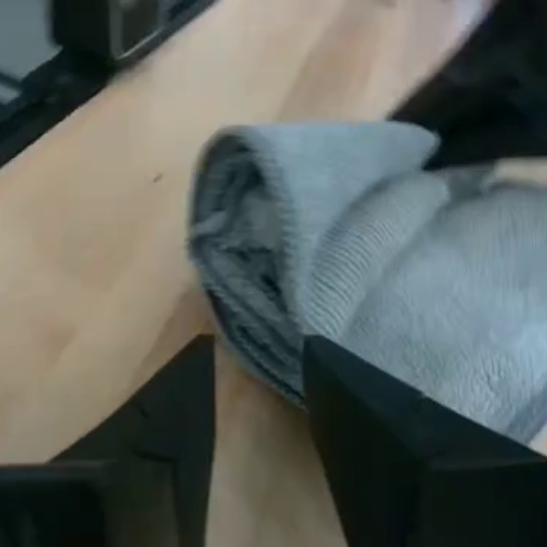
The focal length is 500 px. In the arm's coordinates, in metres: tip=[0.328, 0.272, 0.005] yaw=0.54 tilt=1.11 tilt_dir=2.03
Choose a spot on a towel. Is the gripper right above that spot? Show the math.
Towel: pixel (480, 281)
Where the gripper would land: (263, 382)
Error right in the image ≈ 0.063 m
Error up in the image ≈ 0.033 m
Image right, in the arm's axes = (cos(yaw), sin(yaw)) = (cos(0.54), sin(0.54)) = (0.858, 0.514)
Image up, in the arm's axes = (-sin(yaw), cos(yaw)) = (-0.514, 0.858)
Move = error right · image right + error up · image up = 0.063 · (0.858, 0.514) + 0.033 · (-0.514, 0.858) = (0.037, 0.061) m
New position = tip + move = (0.328, 0.272) + (0.037, 0.061) = (0.365, 0.333) m
Distance to move = √(0.037² + 0.061²) = 0.071 m
Lined up (within 0.02 m)? 0.071 ≥ 0.02, so no
